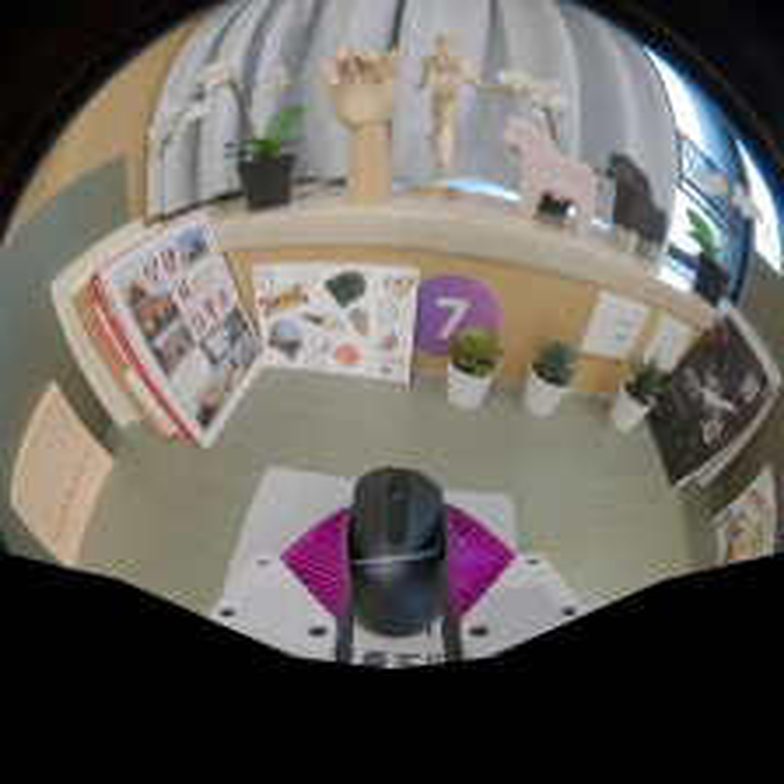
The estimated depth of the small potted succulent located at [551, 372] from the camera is 328mm.
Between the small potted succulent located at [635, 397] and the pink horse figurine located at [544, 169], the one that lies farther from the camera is the small potted succulent.
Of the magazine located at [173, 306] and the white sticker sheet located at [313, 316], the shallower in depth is the magazine.
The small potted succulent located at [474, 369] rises 92mm from the work surface.
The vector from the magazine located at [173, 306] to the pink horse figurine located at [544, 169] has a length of 461mm.
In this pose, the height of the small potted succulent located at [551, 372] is 92mm.
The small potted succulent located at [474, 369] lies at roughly 336mm from the camera.
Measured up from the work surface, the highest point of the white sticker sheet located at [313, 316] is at 138mm.
